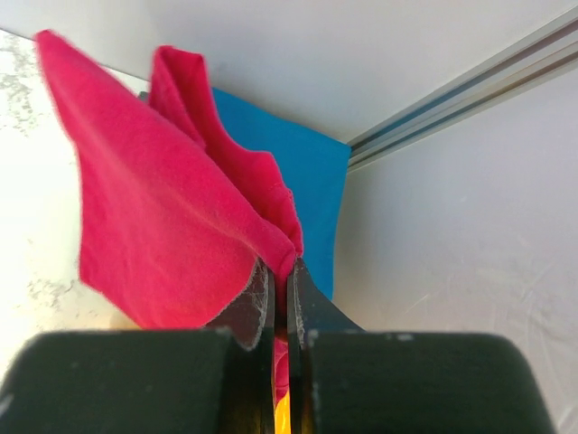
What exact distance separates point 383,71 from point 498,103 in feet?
0.370

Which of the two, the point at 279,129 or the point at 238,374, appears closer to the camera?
the point at 238,374

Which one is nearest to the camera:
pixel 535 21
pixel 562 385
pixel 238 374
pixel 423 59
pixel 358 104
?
pixel 238 374

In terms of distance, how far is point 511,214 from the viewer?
0.296 metres

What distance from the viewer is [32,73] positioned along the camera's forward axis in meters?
0.381

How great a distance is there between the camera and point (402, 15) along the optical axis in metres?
0.284

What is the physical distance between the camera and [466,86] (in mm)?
342

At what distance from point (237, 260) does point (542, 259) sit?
0.799ft

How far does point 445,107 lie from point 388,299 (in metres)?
0.218

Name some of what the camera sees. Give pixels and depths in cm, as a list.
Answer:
- bright blue t-shirt (312, 172): 43.9 cm

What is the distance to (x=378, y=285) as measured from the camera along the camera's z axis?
423 mm

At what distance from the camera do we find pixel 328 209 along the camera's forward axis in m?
0.438

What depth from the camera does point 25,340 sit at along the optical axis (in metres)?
0.344

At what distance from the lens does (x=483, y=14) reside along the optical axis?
0.272 m

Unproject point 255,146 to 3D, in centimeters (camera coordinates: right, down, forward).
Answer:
(-3.8, -8.4, 41.6)

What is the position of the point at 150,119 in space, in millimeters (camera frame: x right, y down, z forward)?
(-59, -42, 151)

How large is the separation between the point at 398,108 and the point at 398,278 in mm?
195

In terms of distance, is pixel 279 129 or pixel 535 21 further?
pixel 279 129
